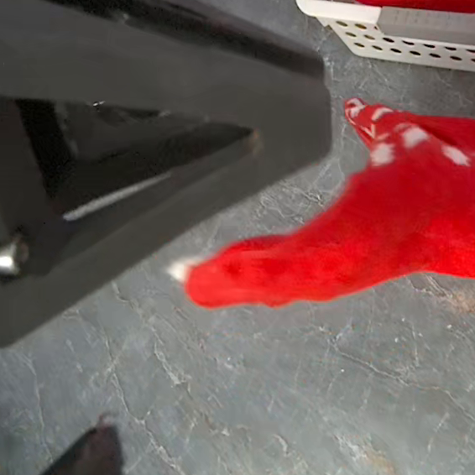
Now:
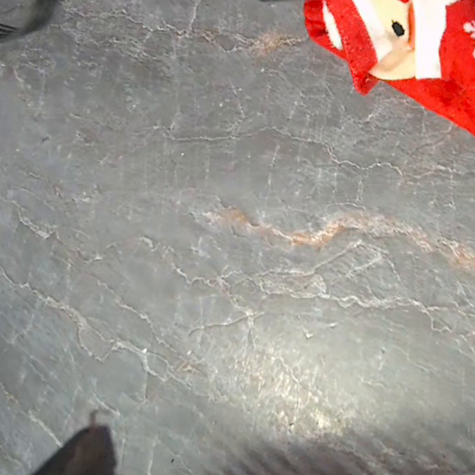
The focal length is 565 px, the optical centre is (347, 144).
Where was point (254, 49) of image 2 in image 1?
[445, 302]
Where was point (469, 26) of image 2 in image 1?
out of view
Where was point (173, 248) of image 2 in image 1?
[307, 465]
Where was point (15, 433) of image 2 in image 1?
out of view
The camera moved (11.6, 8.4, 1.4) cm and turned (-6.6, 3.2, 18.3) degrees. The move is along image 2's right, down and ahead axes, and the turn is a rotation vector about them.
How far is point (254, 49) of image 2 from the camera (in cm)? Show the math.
Same point in image 1: (445, 302)
Lens distortion: small, but non-square pixels can throw off triangulation
Estimated depth ≈ 34.3 cm
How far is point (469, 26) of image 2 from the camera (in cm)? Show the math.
Same point in image 1: out of view, so can't triangulate
Estimated depth ≈ 25.3 cm
